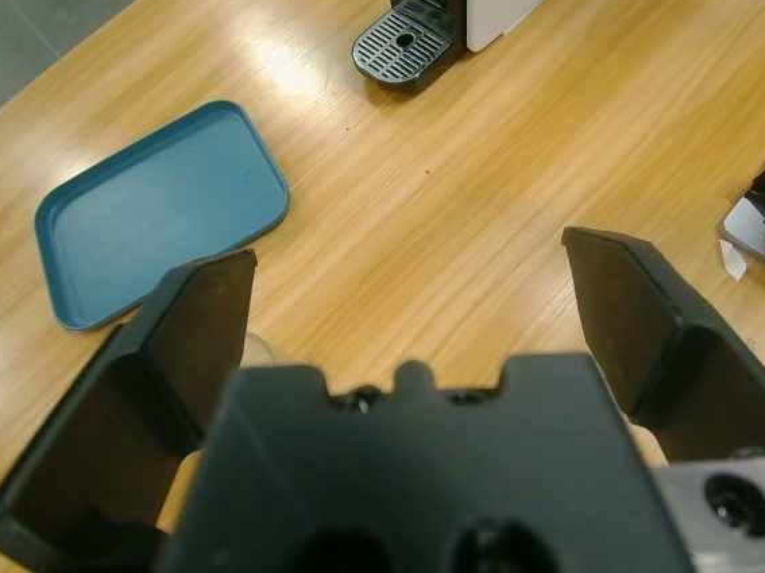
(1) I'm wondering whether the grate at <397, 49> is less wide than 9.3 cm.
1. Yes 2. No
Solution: 1
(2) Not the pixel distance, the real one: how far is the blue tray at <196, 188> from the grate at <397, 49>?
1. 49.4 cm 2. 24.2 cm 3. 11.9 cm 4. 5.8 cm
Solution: 2
